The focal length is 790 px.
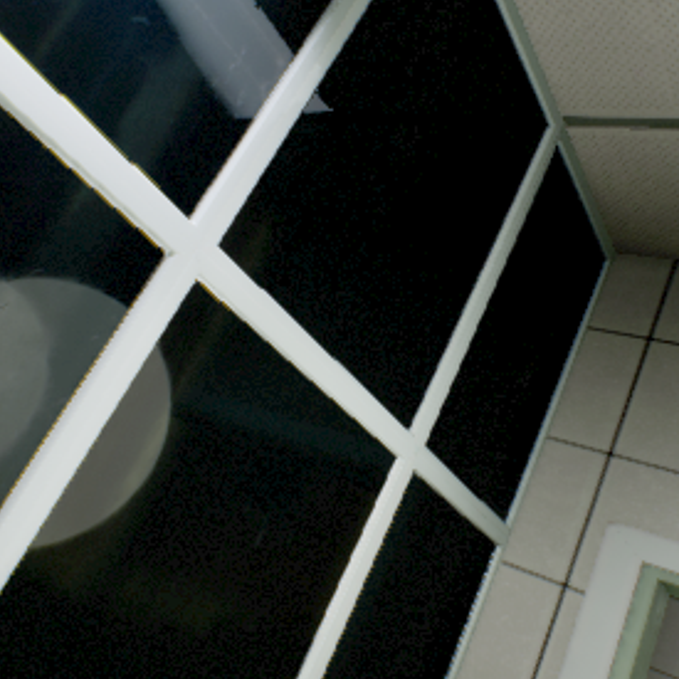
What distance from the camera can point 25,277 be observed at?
1.35 metres

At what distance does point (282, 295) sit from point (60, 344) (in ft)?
1.72

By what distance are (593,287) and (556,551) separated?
108cm

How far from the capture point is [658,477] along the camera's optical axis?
267 cm

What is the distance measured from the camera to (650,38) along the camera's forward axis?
213 centimetres

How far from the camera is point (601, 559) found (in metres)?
2.62

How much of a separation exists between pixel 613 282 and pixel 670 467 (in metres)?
0.83

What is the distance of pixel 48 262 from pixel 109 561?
0.58 metres

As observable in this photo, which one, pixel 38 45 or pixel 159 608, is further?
pixel 159 608

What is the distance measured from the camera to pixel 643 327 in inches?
117

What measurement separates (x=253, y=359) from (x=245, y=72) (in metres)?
0.60

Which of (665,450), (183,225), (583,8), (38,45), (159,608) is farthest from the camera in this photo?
(665,450)

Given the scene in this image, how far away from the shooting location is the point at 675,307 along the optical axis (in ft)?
9.68

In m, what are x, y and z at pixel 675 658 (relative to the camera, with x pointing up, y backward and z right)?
(-2.11, -5.22, 2.27)

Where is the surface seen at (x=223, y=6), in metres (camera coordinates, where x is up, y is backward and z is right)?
(0.65, -1.53, -0.22)

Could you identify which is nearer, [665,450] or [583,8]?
[583,8]

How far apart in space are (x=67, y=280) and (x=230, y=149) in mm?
424

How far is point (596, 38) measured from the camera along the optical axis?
2.23 metres

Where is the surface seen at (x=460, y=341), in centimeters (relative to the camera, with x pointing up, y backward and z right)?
(0, -236, 38)

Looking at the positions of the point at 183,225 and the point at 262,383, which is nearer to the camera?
the point at 183,225

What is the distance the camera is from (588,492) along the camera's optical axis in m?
2.78

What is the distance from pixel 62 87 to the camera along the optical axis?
4.35 feet

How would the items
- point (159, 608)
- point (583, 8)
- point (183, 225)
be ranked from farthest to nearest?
point (583, 8) → point (159, 608) → point (183, 225)
